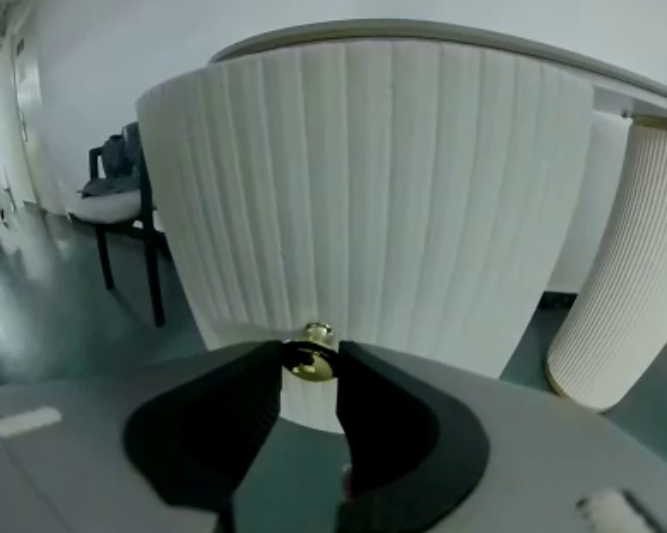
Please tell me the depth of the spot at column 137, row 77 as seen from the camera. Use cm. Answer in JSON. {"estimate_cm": 79.1}
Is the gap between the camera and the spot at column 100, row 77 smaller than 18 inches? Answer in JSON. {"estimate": false}
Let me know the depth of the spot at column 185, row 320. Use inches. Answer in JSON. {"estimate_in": 34.6}
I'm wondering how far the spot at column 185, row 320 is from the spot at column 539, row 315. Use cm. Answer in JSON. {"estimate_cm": 137.6}
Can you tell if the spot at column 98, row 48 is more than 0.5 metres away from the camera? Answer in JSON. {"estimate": true}
